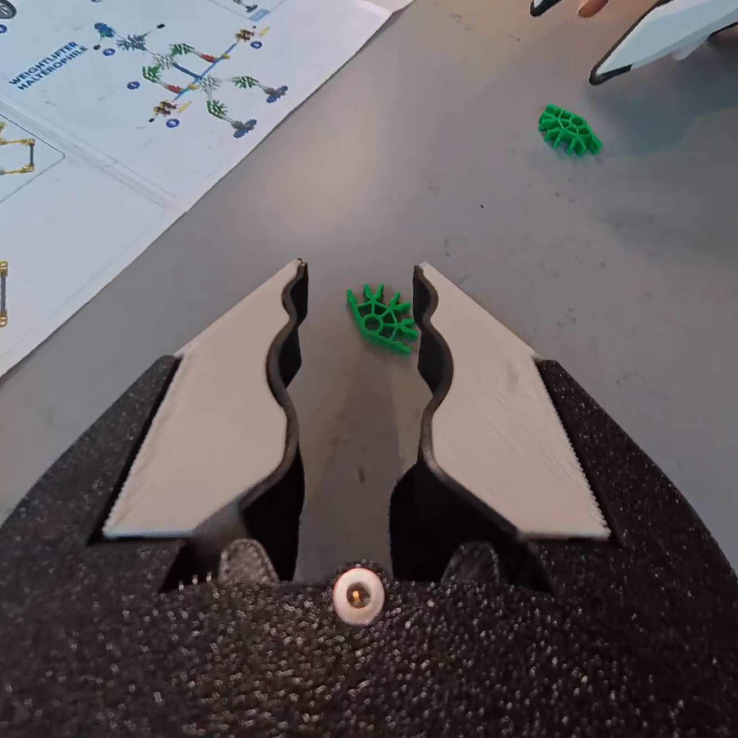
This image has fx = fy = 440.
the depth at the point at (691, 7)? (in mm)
163 millimeters or so.
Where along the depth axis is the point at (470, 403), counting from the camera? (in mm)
Roughly 86 millimeters from the viewpoint.
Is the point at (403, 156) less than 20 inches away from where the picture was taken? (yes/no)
yes
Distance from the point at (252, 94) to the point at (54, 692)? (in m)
~0.260 meters
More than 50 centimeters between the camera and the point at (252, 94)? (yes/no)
no
